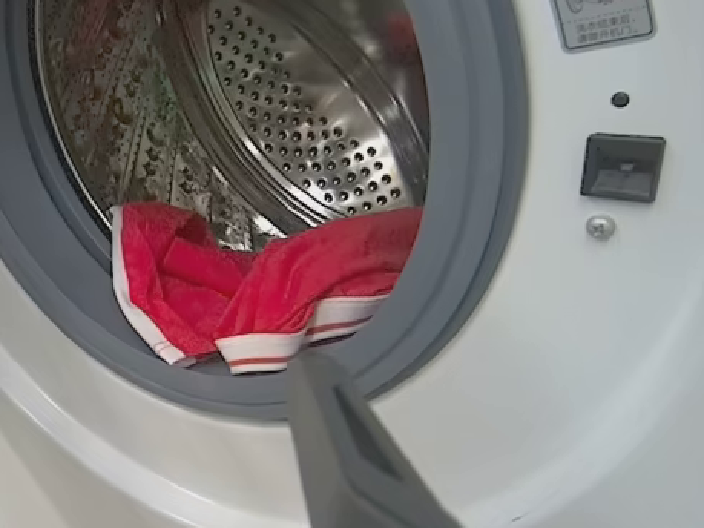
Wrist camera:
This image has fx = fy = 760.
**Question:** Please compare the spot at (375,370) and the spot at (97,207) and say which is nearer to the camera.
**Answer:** The spot at (375,370)

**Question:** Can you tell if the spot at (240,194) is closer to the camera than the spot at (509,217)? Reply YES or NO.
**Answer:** NO

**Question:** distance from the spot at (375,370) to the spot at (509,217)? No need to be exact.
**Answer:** Approx. 91 millimetres

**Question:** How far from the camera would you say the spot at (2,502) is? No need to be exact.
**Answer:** Approx. 505 millimetres

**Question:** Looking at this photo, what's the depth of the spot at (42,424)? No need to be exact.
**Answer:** Approx. 454 millimetres

